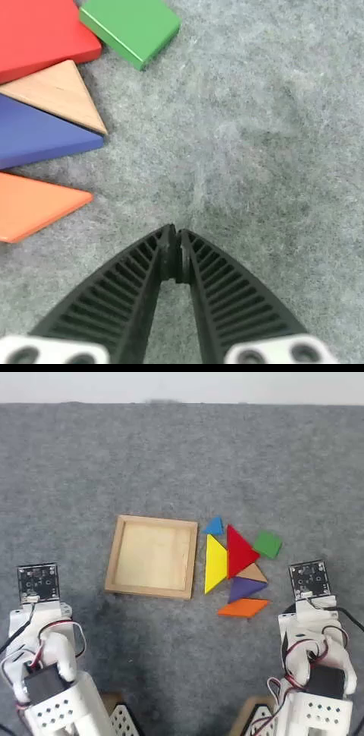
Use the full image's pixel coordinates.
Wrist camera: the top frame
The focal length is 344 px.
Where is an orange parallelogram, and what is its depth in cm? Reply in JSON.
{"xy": [12, 204], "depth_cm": 13.0}
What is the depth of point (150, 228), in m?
0.148
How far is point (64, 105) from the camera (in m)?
0.146
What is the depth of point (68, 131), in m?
0.143
